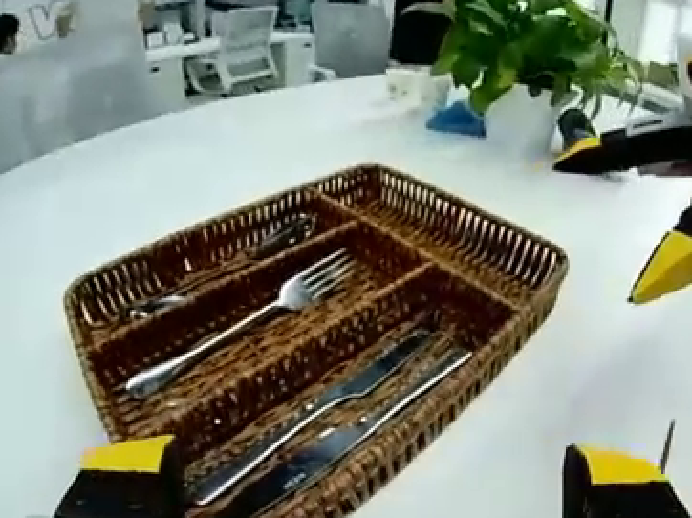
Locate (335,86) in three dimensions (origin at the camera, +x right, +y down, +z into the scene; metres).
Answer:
(-0.034, -0.470, 1.039)

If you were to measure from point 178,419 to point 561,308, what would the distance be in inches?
12.46

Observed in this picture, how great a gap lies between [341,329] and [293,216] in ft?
0.560

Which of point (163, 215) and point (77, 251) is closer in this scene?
point (77, 251)

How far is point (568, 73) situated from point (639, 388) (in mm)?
467

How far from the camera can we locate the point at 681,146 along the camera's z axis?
0.657 feet

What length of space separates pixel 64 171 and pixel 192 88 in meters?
2.246

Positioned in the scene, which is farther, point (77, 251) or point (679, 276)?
point (77, 251)

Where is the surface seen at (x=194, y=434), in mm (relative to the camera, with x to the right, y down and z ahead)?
(-87, 99, 202)

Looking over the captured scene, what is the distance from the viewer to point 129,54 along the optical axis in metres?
0.788

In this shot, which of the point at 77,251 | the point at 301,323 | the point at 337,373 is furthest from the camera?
the point at 77,251

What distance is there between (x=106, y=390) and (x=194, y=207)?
0.294 m

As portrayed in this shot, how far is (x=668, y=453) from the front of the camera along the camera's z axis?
0.635ft

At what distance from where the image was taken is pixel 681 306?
0.318 metres

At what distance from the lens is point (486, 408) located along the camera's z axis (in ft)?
0.809

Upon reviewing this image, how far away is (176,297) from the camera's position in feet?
1.022

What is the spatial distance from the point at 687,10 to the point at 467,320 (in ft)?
17.289

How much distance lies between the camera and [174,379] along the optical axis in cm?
25.5

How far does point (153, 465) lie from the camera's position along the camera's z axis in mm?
85

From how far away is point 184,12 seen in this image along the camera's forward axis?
334.8 centimetres

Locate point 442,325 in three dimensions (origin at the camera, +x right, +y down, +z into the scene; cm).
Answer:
(7.4, 5.2, 30.3)

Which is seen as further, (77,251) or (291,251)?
(77,251)

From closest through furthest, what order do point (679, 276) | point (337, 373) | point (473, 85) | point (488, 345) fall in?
point (679, 276)
point (488, 345)
point (337, 373)
point (473, 85)
